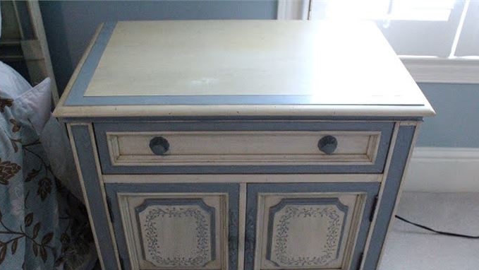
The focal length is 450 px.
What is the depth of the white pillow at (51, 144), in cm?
112.4
